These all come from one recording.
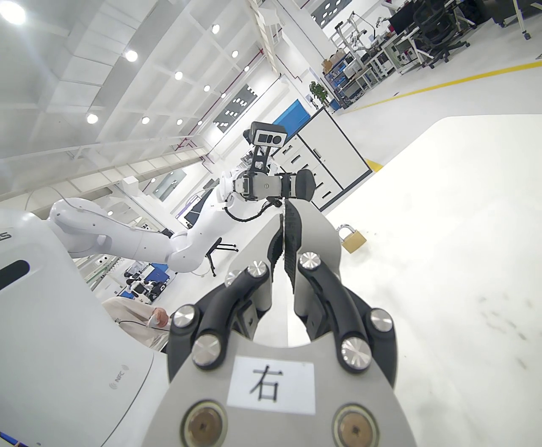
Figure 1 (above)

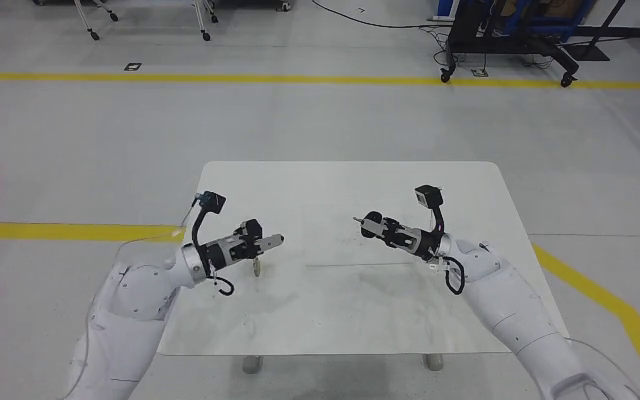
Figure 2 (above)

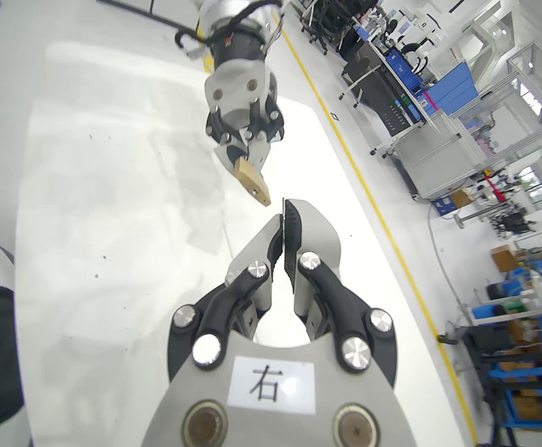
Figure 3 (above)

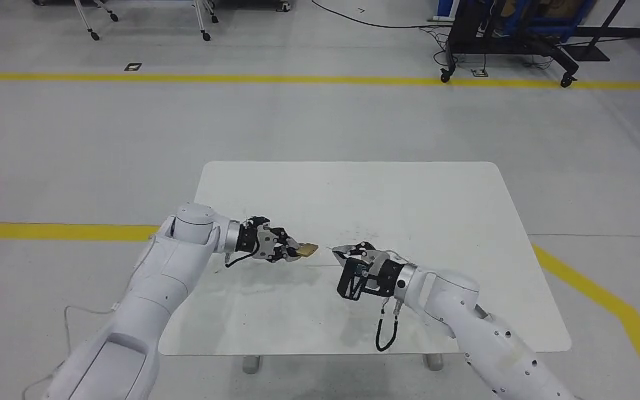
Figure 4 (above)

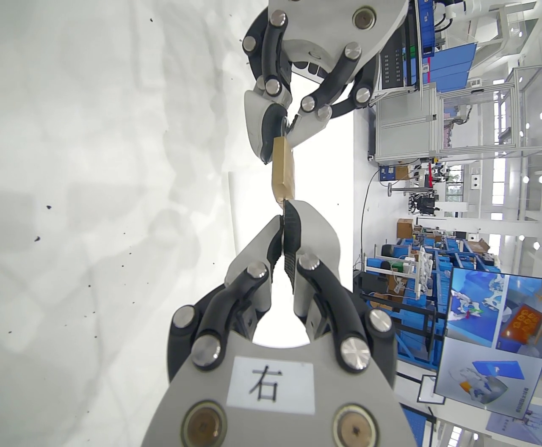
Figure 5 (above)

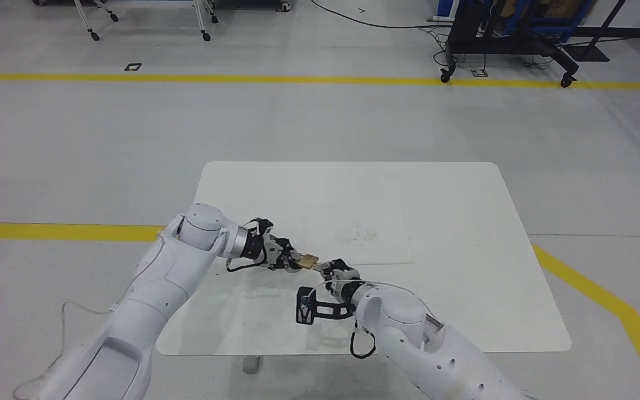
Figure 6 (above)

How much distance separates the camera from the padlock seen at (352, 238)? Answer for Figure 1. 0.4 m from the camera.
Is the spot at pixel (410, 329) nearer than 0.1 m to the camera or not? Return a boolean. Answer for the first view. False
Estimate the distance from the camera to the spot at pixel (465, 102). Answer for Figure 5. Around 2.2 m.
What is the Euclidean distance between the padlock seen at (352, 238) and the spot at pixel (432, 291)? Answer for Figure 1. Somewhere around 0.2 m.
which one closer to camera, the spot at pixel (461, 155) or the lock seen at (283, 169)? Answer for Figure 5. The closer one is the lock seen at (283, 169).
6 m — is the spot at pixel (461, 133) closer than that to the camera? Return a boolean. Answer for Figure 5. True
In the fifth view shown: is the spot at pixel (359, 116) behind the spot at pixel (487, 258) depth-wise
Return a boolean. False
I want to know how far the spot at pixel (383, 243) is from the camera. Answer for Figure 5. It's about 3.6 m away.
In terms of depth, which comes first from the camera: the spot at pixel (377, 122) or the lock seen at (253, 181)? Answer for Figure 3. The lock seen at (253, 181), it seems.
